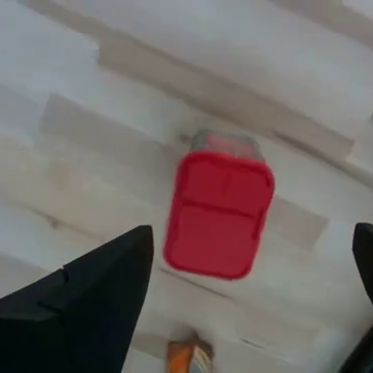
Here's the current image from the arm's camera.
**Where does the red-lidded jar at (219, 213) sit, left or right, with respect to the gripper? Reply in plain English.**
My answer: left.

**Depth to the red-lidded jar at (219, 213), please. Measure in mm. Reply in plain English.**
That's 167 mm.

